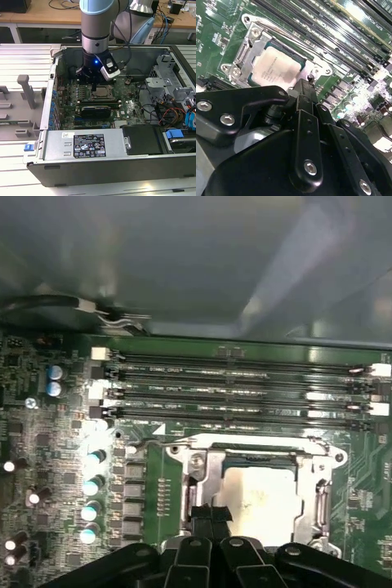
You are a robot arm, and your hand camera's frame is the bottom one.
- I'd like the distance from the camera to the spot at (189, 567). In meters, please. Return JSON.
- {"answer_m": 0.092}
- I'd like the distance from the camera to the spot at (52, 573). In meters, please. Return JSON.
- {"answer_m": 0.182}
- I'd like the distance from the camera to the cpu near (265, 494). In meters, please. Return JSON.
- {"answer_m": 0.178}
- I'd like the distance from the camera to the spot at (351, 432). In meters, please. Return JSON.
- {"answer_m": 0.189}
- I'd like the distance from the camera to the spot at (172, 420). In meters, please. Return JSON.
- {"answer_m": 0.185}
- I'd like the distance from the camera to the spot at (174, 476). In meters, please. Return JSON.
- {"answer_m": 0.185}
